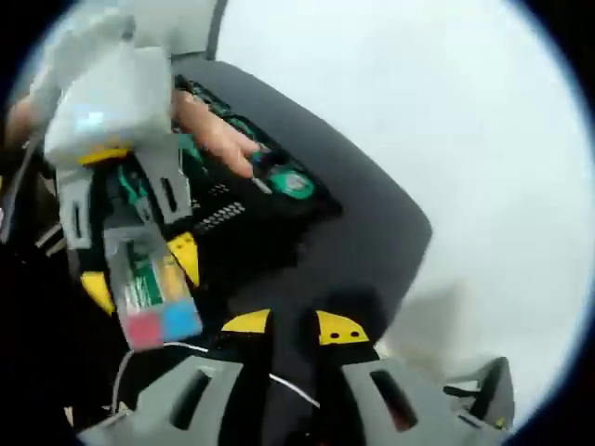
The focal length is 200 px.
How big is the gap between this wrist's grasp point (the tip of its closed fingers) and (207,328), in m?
0.125

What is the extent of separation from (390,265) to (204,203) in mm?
299

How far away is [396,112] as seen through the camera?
14.68 inches

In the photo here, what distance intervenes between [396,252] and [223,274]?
11.11 inches

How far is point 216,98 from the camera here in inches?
15.47

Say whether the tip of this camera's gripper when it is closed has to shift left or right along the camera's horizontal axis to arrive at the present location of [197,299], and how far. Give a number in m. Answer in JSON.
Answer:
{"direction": "left", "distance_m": 0.115}

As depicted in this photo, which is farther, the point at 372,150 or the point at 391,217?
the point at 372,150

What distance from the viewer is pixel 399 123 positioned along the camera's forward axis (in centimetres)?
38.1

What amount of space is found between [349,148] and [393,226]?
0.745ft

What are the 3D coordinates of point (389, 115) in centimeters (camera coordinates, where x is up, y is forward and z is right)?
(26.1, 39.0, 22.8)

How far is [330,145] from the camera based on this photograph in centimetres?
42.5

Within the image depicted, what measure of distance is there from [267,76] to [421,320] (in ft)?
3.608

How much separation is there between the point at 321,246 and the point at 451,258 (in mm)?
431

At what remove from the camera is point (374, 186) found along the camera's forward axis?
391mm

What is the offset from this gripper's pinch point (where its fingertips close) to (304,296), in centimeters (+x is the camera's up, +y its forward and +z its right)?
(-3.3, 9.5, -0.1)

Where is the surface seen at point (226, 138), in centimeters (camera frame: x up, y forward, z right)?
(7.3, 15.3, -6.1)

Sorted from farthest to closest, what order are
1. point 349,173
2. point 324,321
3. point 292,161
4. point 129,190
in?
point 349,173 → point 292,161 → point 129,190 → point 324,321

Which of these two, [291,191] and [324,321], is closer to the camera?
[324,321]

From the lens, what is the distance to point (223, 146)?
153 millimetres

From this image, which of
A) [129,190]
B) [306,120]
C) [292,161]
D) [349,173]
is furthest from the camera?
[306,120]

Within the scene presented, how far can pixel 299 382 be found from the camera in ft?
0.554

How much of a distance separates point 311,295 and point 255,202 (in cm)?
14.0

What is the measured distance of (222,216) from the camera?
0.233 m

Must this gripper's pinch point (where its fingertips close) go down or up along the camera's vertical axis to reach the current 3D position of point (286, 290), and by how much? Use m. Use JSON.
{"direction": "down", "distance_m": 0.024}

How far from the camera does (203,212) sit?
22.9 cm

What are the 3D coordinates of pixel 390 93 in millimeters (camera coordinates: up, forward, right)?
(308, 354, 226)
